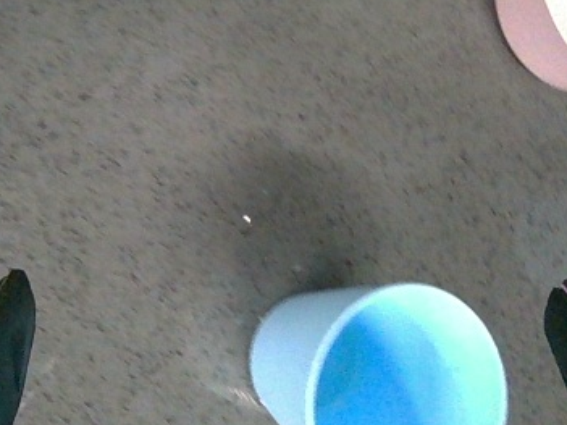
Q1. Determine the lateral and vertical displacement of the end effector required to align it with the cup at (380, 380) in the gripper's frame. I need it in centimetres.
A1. You'd move 5.4 centimetres right and 14.1 centimetres down.

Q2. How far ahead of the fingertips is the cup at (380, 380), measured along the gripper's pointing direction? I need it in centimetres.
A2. Approximately 10.7 centimetres.

